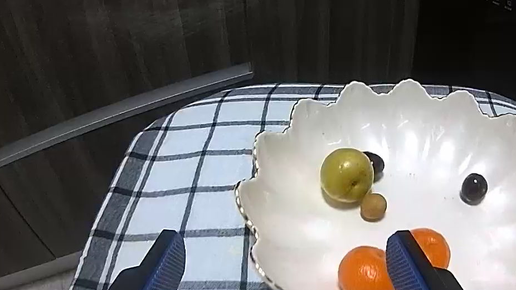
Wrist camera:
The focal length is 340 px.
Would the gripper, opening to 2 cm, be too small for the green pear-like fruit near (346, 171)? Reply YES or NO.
YES

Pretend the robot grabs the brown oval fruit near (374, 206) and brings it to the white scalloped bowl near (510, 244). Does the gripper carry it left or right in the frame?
right

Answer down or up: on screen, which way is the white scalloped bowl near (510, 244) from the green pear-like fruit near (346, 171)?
down

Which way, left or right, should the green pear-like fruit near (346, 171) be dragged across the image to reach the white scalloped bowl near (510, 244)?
right

